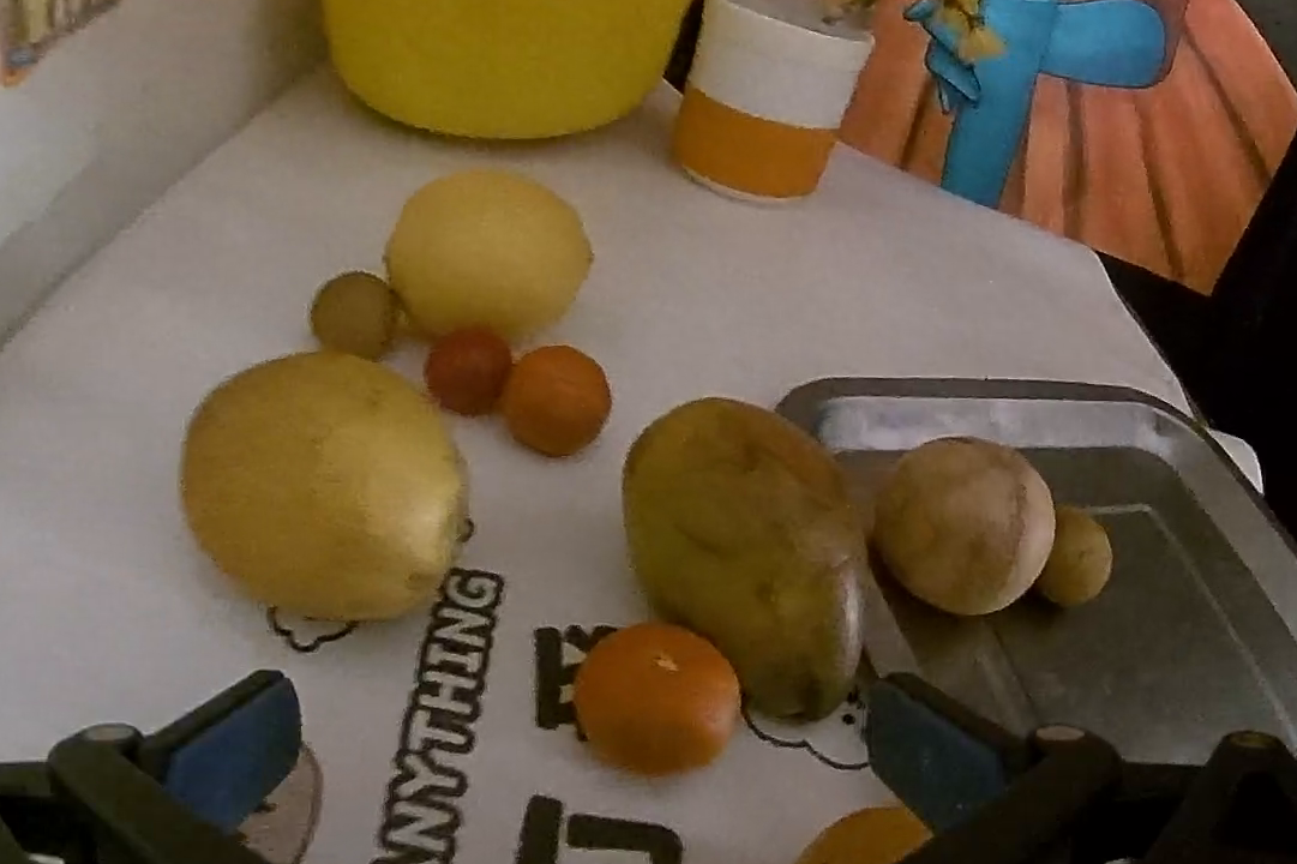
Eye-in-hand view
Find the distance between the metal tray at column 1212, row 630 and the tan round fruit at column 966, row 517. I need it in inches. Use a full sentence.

Going straight from the metal tray at column 1212, row 630 to the tan round fruit at column 966, row 517 covers 4.6 inches.

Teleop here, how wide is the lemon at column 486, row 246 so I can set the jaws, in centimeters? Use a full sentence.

The span of the lemon at column 486, row 246 from edge to edge is 6.1 centimeters.

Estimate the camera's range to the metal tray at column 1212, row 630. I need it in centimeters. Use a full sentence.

From the viewpoint of this photo, the metal tray at column 1212, row 630 is 23.1 centimeters away.

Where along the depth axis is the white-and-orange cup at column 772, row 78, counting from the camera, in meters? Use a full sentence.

Measured from the camera, the white-and-orange cup at column 772, row 78 is 0.361 meters away.

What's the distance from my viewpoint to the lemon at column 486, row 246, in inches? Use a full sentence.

The distance from the camera to the lemon at column 486, row 246 is 9.6 inches.

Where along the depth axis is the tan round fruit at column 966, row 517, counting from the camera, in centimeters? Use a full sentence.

The camera sees the tan round fruit at column 966, row 517 at a depth of 20.7 centimeters.

